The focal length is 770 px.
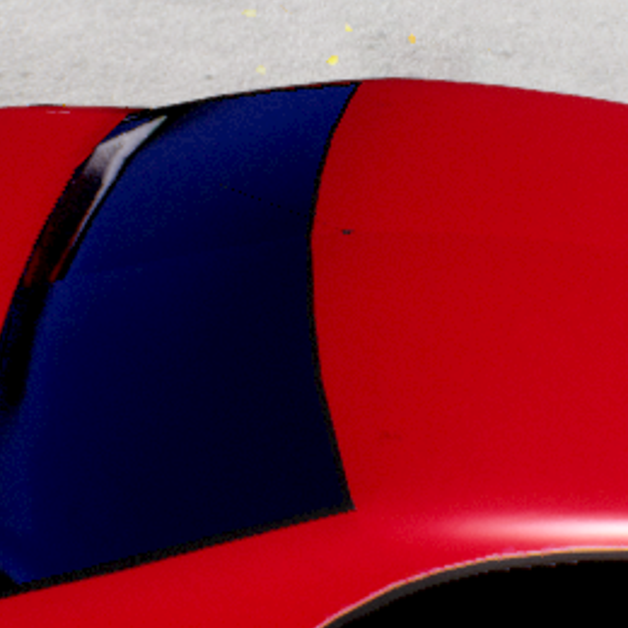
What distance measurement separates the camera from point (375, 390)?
1.64 metres

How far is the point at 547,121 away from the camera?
2.12 meters

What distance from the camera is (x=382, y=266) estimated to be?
70.3 inches

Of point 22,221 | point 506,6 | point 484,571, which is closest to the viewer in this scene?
point 484,571

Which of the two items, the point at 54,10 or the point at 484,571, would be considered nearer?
the point at 484,571

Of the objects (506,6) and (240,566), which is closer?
(240,566)

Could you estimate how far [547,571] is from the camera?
1578mm

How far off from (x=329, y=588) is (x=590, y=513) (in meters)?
0.52

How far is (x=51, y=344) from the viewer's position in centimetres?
196

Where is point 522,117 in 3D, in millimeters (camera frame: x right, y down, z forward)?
(604, -570, 2121)

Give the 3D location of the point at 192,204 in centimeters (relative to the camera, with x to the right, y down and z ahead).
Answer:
(-32, -30, 206)

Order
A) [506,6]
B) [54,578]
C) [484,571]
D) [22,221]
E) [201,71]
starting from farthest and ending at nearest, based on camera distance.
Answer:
[506,6], [201,71], [22,221], [54,578], [484,571]

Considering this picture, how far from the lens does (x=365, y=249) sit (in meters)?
1.81

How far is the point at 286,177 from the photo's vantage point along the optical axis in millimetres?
2013

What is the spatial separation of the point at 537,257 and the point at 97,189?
4.14ft

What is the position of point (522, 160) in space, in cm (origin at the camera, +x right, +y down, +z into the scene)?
(56, -42, 200)

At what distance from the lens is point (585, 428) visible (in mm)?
1604

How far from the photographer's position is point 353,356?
66.2 inches

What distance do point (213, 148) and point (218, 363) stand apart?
2.39ft

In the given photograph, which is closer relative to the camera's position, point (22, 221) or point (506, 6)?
point (22, 221)

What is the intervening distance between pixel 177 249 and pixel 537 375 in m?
0.93

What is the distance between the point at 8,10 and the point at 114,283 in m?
3.11

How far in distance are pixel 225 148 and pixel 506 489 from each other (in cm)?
120
